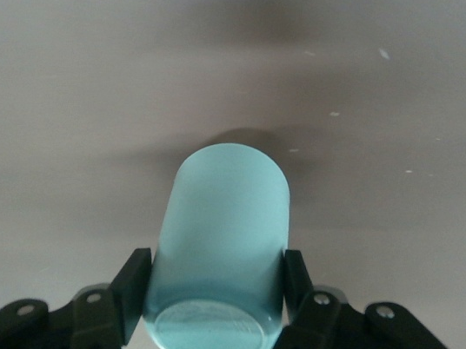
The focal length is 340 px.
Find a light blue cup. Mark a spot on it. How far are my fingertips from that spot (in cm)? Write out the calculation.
Where the fingertips would meet: at (220, 266), depth ≈ 16.4 cm
Light blue cup: at (214, 299), depth ≈ 11.7 cm
Ahead = object depth - fingertip depth = 11.7 - 16.4 = -4.7 cm
Right of the fingertips ≈ 0.1 cm
Down from the fingertips ≈ -0.6 cm
Total distance = sqrt(ahead^2 + right^2 + down^2) = sqrt((-4.7)^2 + 0.1^2 + (-0.6)^2) = 4.7 cm
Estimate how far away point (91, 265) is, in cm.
27.4
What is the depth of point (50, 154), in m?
0.227
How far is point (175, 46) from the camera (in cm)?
18.7
